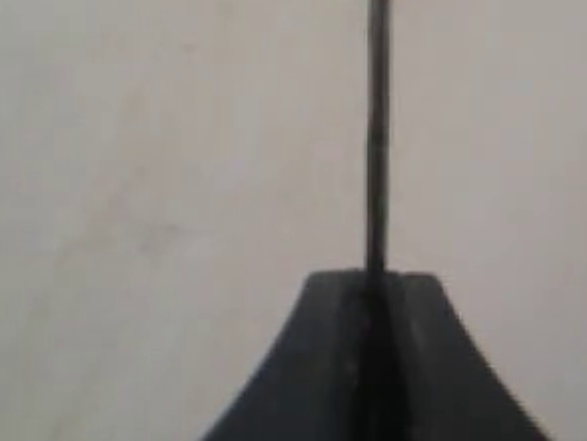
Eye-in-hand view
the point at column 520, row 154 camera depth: 0.240 m
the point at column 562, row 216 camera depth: 0.248 m
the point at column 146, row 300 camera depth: 0.184 m
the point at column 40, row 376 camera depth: 0.174 m
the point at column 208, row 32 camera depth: 0.192 m
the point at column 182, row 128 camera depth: 0.188 m
